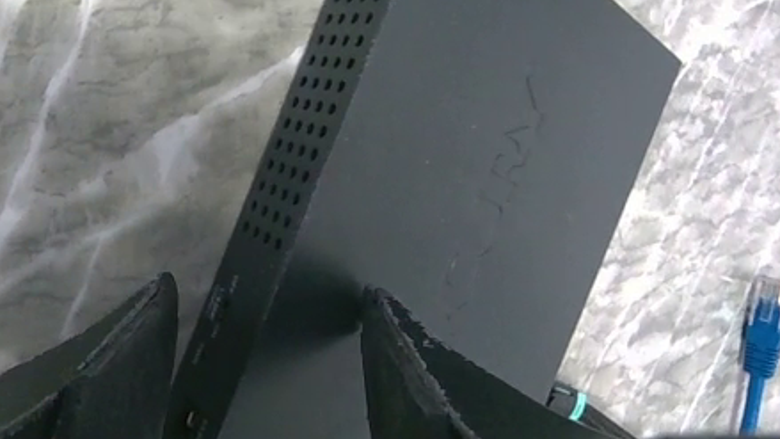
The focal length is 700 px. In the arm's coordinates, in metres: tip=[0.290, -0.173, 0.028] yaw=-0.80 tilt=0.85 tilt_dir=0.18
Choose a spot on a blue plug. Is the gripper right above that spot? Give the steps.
Blue plug: pixel (766, 313)
Where the gripper would land: (268, 298)
Offset right in the picture ≈ 0.247 m
Offset up in the picture ≈ -0.052 m
Picture right, in the arm's axes = (cos(yaw), sin(yaw)) = (cos(-0.80), sin(-0.80)) = (0.697, -0.717)
Picture up, in the arm's axes = (-sin(yaw), cos(yaw)) = (0.717, 0.697)
Move = offset right × picture right + offset up × picture up = 0.247 × (0.697, -0.717) + (-0.052) × (0.717, 0.697) = (0.135, -0.213) m
Goal = tip + move = (0.290, -0.173) + (0.135, -0.213) = (0.425, -0.386) m
Length of the move = √(0.135² + (-0.213)²) = 0.252 m
Lined up (within 0.02 m)? 0.252 ≥ 0.02, so no
